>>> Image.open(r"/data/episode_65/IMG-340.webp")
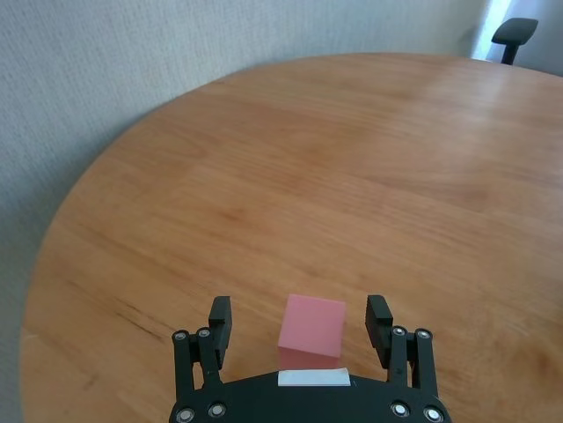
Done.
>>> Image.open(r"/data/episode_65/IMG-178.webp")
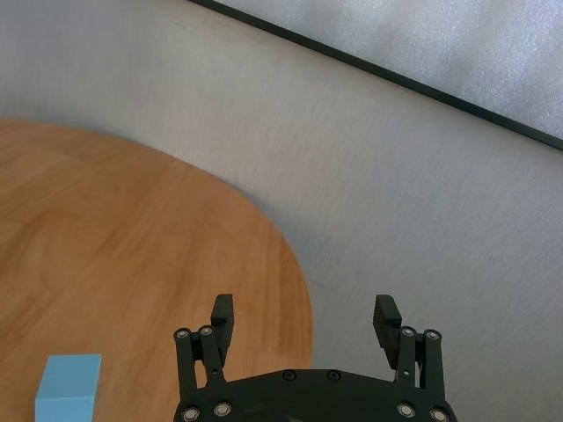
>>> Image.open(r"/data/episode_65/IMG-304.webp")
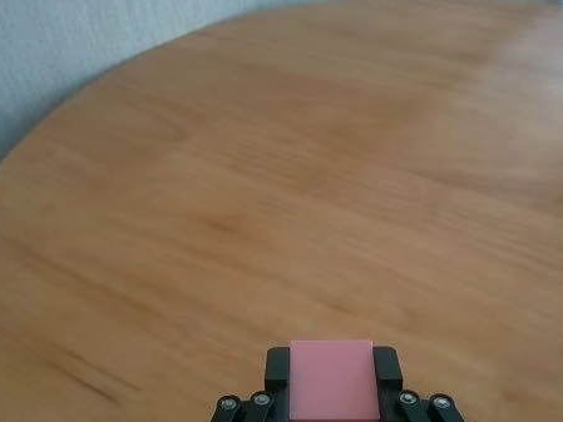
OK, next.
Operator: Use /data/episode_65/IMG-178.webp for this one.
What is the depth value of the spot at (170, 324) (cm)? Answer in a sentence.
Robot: It's 30.3 cm away.
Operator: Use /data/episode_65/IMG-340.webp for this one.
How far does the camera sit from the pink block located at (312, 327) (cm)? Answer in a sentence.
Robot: The camera is 16.9 cm from the pink block located at (312, 327).
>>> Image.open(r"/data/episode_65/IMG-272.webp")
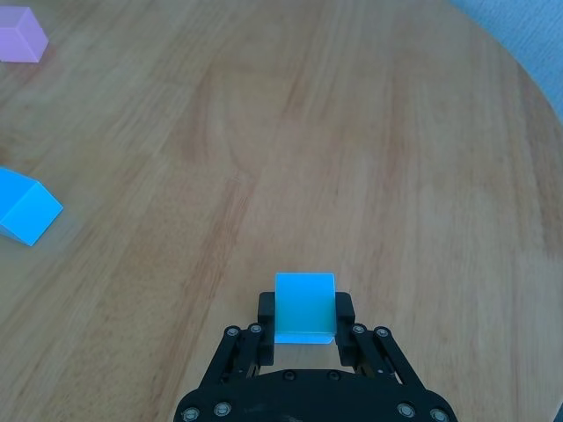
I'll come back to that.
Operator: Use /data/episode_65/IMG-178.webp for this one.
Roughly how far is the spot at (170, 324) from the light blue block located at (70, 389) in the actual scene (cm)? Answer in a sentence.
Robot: My estimate is 10.4 cm.
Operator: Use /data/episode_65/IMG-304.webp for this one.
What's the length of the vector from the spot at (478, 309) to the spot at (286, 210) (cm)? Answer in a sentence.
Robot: The distance is about 11.3 cm.
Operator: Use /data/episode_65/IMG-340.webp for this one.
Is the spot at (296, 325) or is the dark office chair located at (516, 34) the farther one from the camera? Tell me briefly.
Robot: Looks like the dark office chair located at (516, 34).
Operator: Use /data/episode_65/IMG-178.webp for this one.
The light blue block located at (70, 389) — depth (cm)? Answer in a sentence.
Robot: I'd say 20.4 cm.
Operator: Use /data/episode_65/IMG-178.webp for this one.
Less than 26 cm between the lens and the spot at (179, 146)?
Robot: No.
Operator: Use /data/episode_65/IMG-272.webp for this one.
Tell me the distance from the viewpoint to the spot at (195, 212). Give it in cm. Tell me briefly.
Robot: Looks like 22.8 cm.
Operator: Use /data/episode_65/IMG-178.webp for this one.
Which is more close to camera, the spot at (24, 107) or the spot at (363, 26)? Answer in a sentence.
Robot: It looks like the spot at (363, 26) is nearer.
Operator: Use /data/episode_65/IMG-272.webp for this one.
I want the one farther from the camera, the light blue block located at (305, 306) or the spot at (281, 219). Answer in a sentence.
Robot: The spot at (281, 219) is the more distant one.
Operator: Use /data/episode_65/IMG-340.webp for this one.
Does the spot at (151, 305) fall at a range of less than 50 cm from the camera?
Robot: Yes.
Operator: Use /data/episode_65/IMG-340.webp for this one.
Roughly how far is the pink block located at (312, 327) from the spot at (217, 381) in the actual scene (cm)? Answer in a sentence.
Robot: It's about 6.4 cm.
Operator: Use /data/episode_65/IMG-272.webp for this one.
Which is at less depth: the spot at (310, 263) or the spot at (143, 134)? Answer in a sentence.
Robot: The spot at (310, 263) is closest.
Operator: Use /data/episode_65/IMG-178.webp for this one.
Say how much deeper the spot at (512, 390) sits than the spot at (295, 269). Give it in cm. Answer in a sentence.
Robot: It's 17.1 cm farther away.
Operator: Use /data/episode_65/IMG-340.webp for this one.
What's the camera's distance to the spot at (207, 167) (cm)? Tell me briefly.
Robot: 31.9 cm.
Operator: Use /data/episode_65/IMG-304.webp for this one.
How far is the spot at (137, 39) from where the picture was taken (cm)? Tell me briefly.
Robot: Roughly 41.9 cm from the viewpoint.
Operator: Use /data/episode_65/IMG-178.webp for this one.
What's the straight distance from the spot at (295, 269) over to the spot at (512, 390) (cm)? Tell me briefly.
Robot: 49.0 cm or so.
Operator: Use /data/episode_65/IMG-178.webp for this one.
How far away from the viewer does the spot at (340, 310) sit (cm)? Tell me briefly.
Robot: 63.2 cm or so.
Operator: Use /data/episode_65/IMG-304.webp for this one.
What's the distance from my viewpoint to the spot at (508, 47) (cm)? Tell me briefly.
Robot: Maybe 40.6 cm.
